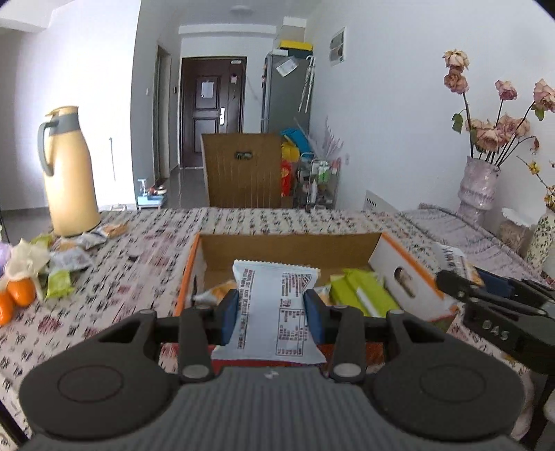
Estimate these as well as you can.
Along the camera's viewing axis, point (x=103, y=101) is 6.6ft out.
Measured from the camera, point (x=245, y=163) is 3.9ft away.
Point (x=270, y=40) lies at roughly 12.2ft from the camera.
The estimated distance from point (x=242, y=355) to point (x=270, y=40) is 16.4ft.
